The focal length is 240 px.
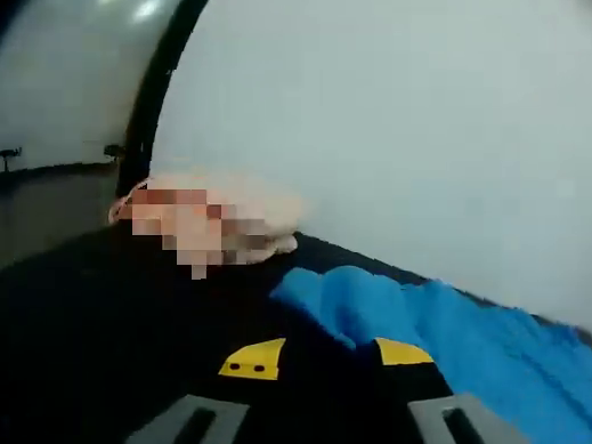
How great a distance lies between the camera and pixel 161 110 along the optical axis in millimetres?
426

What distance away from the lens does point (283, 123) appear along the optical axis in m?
0.38

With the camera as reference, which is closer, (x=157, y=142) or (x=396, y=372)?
(x=396, y=372)

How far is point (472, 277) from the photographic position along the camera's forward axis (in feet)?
1.15

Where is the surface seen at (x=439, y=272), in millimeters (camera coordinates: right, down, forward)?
(252, 88, 365)

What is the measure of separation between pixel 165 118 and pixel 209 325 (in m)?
0.47

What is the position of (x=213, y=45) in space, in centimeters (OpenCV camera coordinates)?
(-18.2, -36.4, 37.9)

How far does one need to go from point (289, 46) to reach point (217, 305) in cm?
42.5

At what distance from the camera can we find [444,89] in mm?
308

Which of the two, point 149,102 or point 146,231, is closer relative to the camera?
point 146,231

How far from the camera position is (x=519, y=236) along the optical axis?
1.016 ft

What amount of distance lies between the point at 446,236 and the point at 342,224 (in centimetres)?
18.3

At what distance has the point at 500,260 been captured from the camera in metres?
0.33

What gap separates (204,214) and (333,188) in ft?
0.81

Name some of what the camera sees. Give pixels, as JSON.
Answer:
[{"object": "black table", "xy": [91, 325]}, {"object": "blue cloth", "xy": [491, 342]}]

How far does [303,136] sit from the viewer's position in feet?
1.25

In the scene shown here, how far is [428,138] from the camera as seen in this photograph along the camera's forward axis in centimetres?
33.3

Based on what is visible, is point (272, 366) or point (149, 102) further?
point (149, 102)
